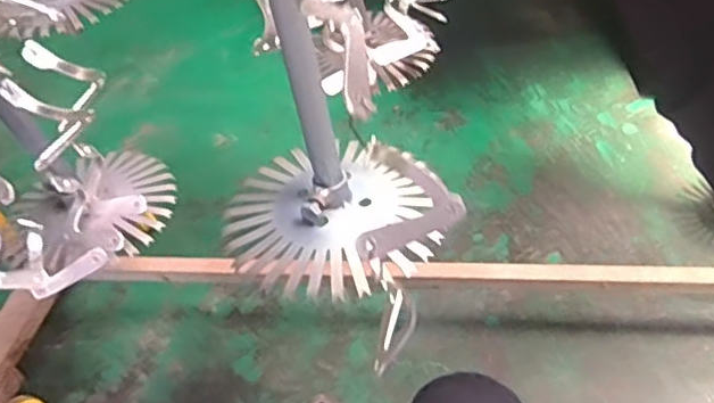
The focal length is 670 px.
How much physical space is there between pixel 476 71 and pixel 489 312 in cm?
74.4

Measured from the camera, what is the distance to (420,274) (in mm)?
1056

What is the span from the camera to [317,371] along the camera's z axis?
1180 mm

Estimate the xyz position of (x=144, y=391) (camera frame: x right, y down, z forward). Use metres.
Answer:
(-0.356, 0.324, 1.221)

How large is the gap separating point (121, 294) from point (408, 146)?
65.6 centimetres

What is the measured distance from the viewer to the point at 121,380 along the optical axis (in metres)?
1.246

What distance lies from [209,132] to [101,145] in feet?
0.853

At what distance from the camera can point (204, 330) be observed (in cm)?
128.8

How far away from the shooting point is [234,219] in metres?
0.647

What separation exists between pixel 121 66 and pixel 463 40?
0.964 meters

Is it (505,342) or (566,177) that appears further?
(566,177)

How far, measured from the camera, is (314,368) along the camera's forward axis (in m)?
1.187

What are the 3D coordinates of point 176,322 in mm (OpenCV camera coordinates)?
(-327, 225, 1315)

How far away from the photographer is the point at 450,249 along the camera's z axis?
4.218ft

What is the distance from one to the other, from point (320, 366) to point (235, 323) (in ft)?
0.638

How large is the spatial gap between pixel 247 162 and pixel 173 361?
50.1cm

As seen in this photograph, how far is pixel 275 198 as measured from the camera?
0.660 metres

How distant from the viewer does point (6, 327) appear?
3.859 ft

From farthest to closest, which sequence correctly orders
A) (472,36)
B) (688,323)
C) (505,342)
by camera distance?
(472,36) → (505,342) → (688,323)

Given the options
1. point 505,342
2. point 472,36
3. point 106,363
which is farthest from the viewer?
point 472,36

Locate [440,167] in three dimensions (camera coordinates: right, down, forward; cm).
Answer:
(18.2, -7.2, 144.2)

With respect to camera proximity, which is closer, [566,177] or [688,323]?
[688,323]

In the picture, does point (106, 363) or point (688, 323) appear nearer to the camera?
point (688, 323)
